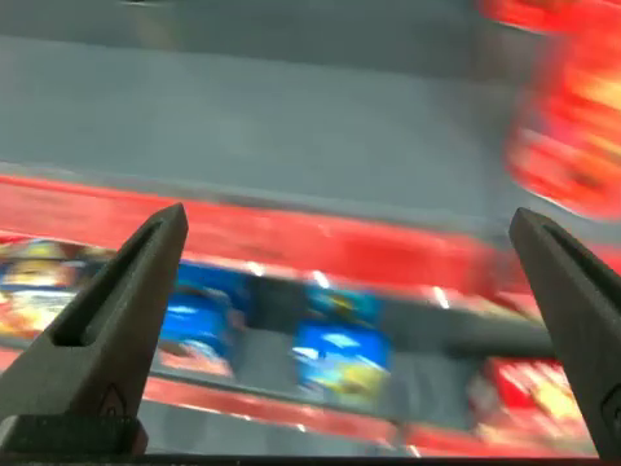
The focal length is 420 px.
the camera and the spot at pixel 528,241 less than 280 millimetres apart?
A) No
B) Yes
B) Yes
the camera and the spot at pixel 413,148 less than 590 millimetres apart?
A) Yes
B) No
A) Yes
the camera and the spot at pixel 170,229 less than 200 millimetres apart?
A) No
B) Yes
B) Yes
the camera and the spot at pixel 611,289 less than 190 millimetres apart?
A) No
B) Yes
B) Yes
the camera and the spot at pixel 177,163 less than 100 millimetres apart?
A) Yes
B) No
B) No
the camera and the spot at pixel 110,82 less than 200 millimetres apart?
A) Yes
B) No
B) No
